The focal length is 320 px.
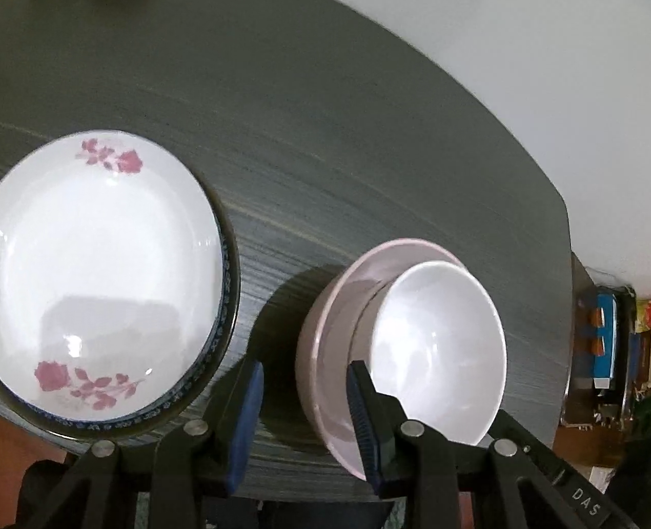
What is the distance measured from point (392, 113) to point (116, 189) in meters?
0.276

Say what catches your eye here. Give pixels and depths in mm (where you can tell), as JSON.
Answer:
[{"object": "pink bowl", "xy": [327, 340]}, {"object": "white bowl", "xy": [437, 353], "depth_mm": 195}, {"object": "flowered plate", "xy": [96, 279], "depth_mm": 158}]

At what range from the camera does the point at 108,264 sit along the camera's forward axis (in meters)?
0.163

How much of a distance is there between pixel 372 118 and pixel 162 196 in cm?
21.9

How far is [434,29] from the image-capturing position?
1.197 ft

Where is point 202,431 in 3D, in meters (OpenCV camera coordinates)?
(-0.032, 0.044, 0.070)

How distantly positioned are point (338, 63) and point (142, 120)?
0.209 m

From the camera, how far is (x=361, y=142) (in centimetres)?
28.2

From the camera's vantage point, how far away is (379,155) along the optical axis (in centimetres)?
28.9

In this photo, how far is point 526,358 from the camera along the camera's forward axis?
373 millimetres

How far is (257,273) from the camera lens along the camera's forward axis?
8.52 inches

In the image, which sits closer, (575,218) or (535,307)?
(535,307)

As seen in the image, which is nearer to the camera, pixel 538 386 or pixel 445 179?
pixel 445 179

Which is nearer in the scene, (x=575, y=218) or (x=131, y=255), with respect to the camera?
(x=131, y=255)

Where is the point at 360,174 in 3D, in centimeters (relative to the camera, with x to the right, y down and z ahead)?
(3.1, -8.0, 27.4)

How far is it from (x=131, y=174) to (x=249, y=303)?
0.118 m

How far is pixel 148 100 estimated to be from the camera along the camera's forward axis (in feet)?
0.654

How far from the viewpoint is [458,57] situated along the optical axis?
399 millimetres
